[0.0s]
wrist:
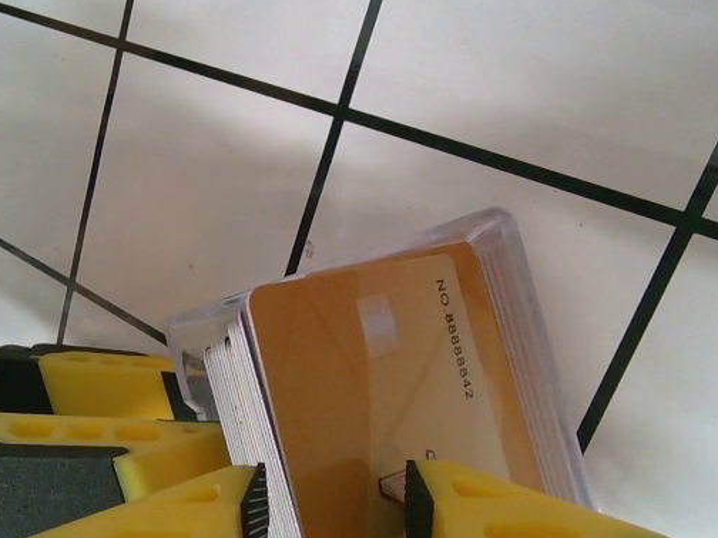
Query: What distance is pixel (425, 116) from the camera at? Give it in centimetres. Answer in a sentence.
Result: It's 16.6 cm away.
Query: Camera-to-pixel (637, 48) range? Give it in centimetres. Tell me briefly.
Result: 14.3 cm.
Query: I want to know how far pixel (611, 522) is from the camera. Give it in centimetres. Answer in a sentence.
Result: I'd estimate 6.8 cm.
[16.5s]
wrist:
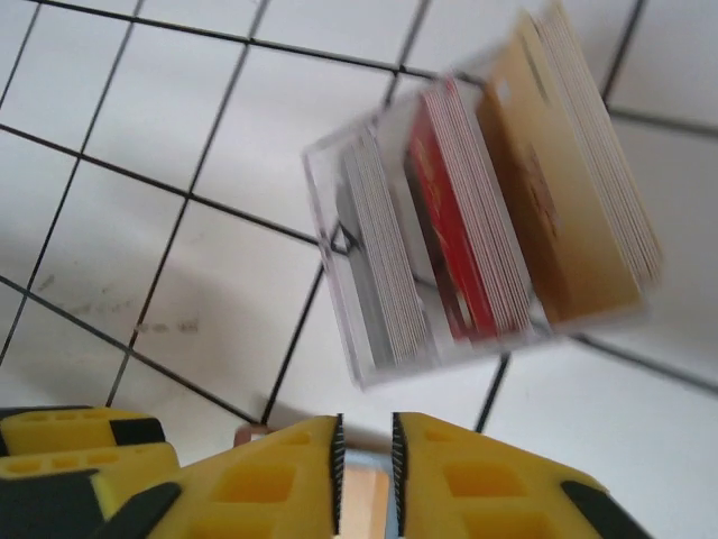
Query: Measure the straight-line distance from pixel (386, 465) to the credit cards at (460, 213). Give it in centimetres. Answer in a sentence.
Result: I get 11.9 cm.
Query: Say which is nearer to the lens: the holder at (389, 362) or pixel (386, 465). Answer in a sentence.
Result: Pretty sure it's the holder at (389, 362).
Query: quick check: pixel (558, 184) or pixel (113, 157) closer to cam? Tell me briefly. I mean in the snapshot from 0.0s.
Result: Pixel (558, 184), by the look of it.
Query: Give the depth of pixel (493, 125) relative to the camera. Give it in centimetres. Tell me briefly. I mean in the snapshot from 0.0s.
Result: Approximately 15.8 cm.
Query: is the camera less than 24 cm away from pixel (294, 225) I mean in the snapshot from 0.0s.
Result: yes
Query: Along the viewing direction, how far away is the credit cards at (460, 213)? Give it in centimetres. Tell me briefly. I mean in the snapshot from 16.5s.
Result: Somewhere near 14.4 cm.
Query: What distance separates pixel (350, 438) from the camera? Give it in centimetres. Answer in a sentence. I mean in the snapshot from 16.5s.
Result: Its depth is about 21.5 cm.
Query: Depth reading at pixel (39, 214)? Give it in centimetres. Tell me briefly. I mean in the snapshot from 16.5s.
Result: About 30.5 cm from the camera.
